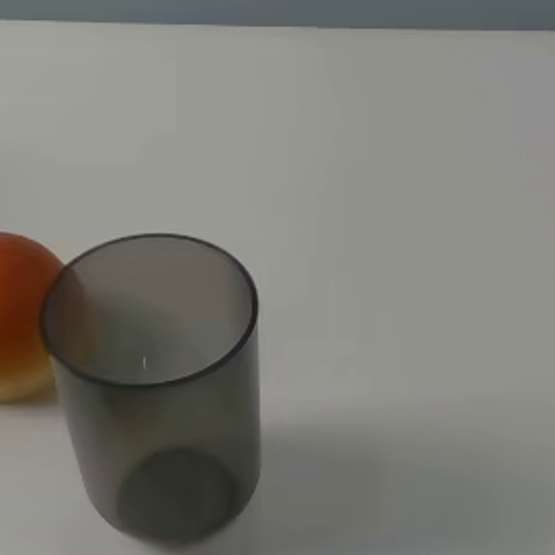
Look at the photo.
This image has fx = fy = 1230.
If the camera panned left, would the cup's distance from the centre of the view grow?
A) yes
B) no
B
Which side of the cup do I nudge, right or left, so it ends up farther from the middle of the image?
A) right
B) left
A
